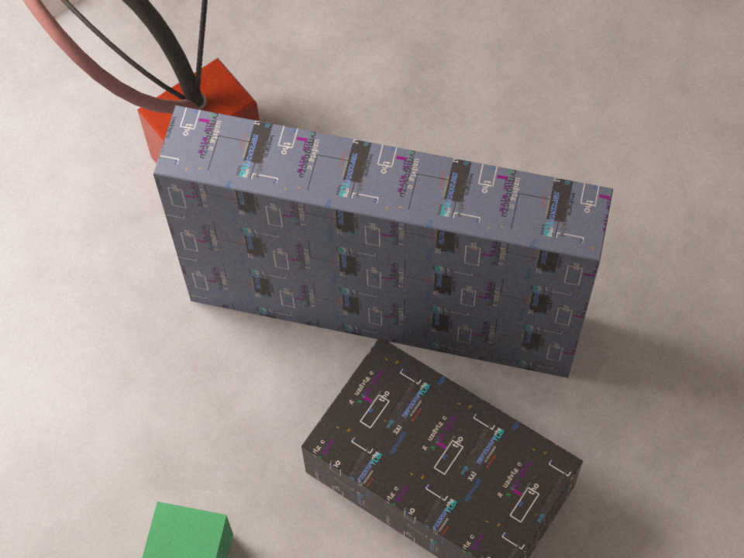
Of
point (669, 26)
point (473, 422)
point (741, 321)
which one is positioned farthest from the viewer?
point (669, 26)

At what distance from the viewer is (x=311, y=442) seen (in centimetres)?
109.5

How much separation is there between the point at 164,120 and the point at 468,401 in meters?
0.318

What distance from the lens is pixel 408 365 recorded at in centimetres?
111.8

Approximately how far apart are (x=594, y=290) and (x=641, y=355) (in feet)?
0.208

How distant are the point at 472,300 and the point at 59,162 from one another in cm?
38.4

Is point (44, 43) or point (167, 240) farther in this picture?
point (44, 43)

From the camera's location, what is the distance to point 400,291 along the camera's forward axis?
1103 mm

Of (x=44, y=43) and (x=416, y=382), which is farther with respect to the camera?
(x=44, y=43)

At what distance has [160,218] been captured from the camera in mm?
1241

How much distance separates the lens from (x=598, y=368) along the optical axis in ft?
3.876

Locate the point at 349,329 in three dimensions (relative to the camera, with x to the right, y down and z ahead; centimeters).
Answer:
(-1.7, 3.9, 118.9)

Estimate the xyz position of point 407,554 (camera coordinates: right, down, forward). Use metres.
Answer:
(0.025, 0.199, 1.123)

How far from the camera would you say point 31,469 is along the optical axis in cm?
115.5

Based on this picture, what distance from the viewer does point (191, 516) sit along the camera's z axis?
1.086m

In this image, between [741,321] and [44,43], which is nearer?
[741,321]

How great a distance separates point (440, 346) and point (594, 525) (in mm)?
175

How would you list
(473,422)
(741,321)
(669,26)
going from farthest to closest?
(669,26) → (741,321) → (473,422)

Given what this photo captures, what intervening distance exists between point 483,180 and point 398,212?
6.0 centimetres

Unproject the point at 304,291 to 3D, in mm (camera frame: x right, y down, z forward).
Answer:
(-50, 9, 1141)

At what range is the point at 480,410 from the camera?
3.619ft

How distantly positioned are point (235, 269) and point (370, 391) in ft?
0.440

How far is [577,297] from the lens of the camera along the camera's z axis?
104.8 cm
